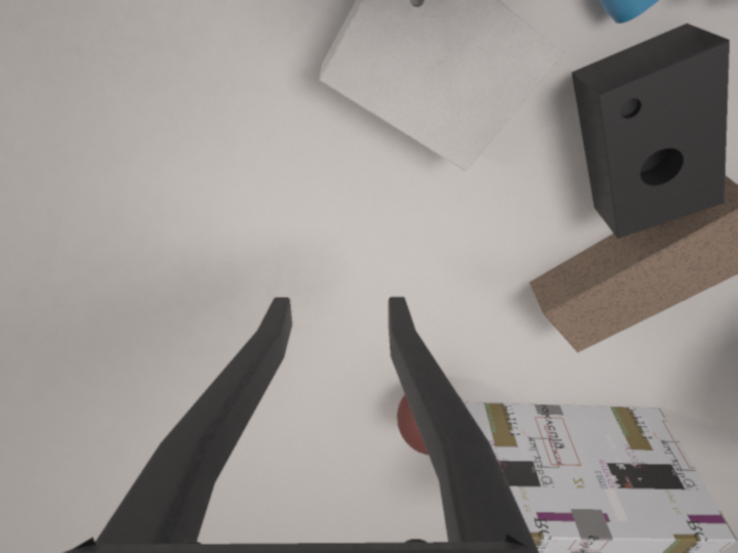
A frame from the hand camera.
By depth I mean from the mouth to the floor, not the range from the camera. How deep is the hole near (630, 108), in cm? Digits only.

0.3

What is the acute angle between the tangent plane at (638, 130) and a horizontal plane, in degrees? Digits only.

0

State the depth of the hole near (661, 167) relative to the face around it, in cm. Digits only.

1.2

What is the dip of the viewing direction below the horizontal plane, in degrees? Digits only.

51

